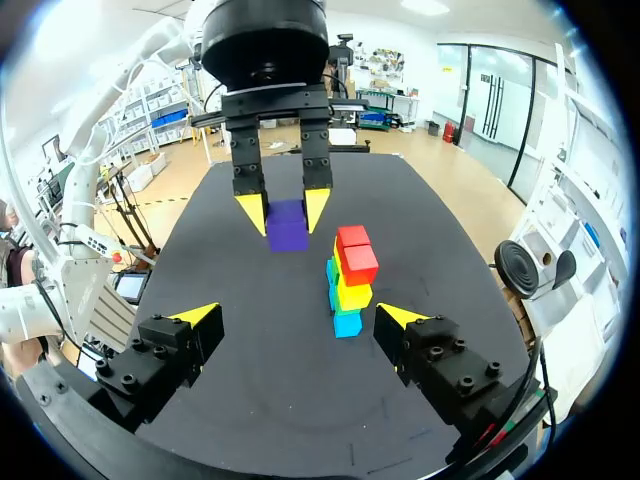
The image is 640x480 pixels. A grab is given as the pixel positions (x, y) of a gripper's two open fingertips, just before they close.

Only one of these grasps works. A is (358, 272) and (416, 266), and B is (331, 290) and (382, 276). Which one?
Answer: B

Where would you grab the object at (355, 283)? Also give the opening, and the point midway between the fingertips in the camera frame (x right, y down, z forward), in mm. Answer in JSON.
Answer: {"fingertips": [[320, 275], [384, 267]], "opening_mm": 76, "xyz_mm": [52, 43, 229]}

